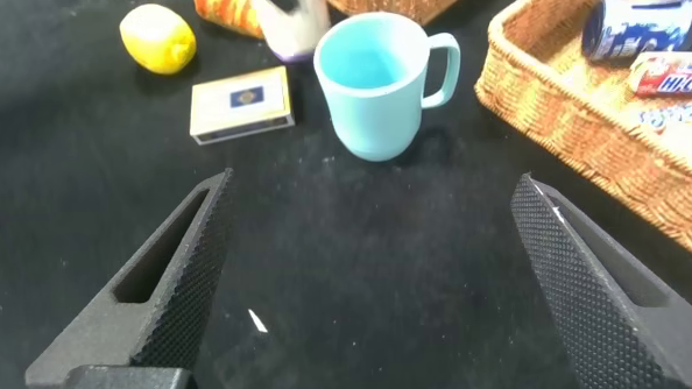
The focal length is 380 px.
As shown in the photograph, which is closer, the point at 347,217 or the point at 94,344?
the point at 94,344

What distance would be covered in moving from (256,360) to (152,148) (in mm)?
234

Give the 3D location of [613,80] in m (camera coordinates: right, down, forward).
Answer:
(0.239, -0.101, 0.337)

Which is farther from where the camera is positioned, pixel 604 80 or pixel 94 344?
pixel 604 80

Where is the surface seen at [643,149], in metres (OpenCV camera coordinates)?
(0.195, -0.029, 0.246)

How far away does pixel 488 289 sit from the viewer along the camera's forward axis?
10.72 inches

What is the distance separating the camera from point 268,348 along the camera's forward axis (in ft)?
0.90

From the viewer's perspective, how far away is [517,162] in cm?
31.6

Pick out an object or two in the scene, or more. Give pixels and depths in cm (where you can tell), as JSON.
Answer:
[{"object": "pale blue mug", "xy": [373, 85]}, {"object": "lemon", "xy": [157, 37], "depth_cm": 38.1}, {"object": "flat card box", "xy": [241, 104], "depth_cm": 36.5}]

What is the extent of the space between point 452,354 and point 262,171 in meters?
0.22

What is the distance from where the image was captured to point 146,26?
15.04 inches

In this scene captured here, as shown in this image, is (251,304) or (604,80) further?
(604,80)

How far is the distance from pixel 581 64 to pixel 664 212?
0.522 ft

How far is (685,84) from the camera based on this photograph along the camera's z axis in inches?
11.94

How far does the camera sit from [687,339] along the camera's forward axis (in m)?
0.07

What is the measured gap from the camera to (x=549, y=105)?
0.944ft

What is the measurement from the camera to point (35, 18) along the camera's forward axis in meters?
0.51

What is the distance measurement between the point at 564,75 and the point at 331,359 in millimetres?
322
